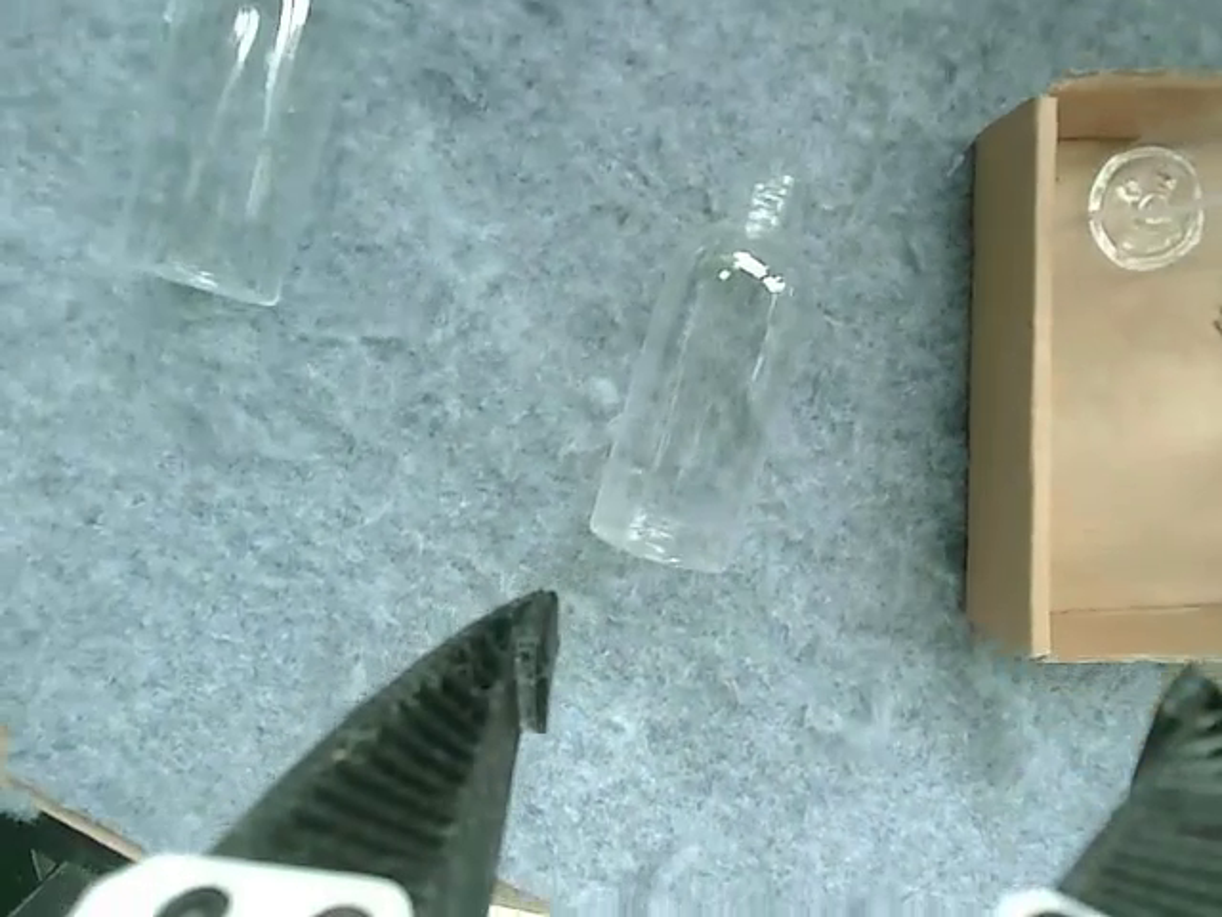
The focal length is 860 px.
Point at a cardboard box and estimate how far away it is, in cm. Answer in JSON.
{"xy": [1011, 383], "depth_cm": 23.9}
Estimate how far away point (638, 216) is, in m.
0.26
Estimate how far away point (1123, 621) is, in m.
0.27
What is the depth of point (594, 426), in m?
0.26
